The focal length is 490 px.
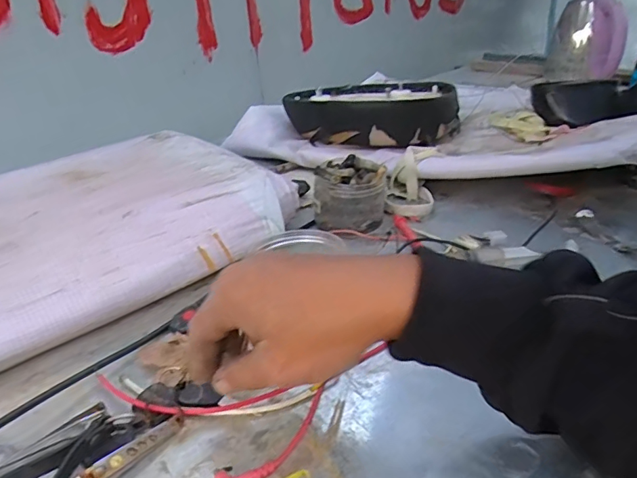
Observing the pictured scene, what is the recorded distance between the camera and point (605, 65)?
1.10m

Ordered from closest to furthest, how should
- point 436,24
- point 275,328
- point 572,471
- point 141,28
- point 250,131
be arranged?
point 275,328, point 572,471, point 250,131, point 141,28, point 436,24

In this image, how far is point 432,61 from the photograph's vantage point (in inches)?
65.12

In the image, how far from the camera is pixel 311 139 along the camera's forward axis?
78.8 centimetres

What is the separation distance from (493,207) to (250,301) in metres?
0.45

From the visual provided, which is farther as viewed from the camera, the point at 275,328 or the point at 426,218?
the point at 426,218

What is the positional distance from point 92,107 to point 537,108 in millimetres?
779

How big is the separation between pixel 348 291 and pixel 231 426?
0.494 ft

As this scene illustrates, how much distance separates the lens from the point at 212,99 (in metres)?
1.07

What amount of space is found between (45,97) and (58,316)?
1.929 ft

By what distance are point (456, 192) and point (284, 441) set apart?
1.412ft

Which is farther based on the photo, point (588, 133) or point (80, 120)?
point (80, 120)

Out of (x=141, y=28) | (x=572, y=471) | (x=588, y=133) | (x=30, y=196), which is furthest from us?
(x=141, y=28)

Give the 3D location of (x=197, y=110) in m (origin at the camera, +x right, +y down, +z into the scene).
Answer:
(-0.256, -0.272, 1.043)

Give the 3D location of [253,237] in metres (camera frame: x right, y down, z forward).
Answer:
(-0.067, -0.002, 0.508)

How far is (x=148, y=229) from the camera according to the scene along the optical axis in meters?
0.47

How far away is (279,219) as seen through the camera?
1.732 feet

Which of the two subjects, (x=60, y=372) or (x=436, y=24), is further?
(x=436, y=24)

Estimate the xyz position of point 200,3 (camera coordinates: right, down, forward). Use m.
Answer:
(-0.239, -0.476, 0.993)

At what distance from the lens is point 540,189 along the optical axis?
2.094 ft

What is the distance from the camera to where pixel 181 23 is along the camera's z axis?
0.97 metres

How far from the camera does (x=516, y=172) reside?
592 mm

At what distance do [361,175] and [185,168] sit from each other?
0.21 m
